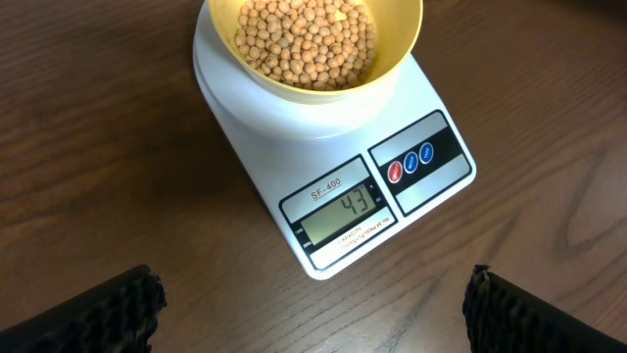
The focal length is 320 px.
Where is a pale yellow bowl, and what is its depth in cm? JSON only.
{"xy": [404, 25], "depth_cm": 18.9}
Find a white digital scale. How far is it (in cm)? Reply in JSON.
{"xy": [349, 182], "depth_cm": 22.1}
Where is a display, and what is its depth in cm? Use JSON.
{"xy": [343, 211], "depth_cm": 22.0}
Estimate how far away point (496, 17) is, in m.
0.29
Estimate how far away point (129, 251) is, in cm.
21.3
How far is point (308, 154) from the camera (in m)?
0.22
